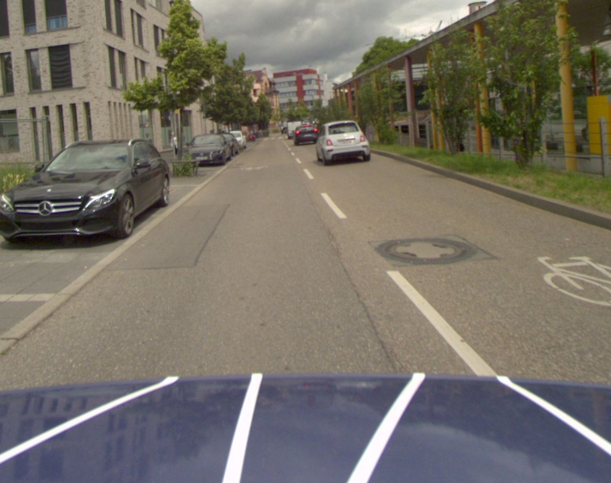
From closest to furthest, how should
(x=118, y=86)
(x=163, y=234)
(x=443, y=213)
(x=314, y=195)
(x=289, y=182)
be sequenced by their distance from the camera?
(x=163, y=234)
(x=443, y=213)
(x=314, y=195)
(x=289, y=182)
(x=118, y=86)

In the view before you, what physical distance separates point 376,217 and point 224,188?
605 cm

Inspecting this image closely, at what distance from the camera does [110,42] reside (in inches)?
1006

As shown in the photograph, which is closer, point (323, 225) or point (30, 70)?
point (323, 225)

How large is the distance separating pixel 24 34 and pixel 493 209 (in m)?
27.1

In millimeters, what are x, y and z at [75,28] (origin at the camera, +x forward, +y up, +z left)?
(23735, 11609, 12870)

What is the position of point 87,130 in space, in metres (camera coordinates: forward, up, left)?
(25.16, 6.09, 12.34)

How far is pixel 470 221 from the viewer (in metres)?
7.93

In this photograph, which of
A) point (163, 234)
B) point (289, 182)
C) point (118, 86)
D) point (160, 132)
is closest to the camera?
point (163, 234)

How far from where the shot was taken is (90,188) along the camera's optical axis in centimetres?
673

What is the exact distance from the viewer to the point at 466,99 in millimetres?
14084

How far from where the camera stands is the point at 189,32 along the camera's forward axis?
1442cm

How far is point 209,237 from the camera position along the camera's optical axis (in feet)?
24.7

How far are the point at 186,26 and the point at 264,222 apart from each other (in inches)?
367

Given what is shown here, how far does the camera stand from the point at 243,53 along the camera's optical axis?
31321 mm

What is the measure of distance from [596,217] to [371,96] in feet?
55.3

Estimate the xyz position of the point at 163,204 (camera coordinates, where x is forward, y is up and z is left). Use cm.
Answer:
(955, 74, 291)

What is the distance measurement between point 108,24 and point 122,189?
2381 cm

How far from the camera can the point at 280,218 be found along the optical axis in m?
8.99

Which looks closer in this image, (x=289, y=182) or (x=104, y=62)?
(x=289, y=182)

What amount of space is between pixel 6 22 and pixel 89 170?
2370cm

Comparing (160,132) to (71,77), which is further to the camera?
(160,132)

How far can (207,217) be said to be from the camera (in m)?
9.22
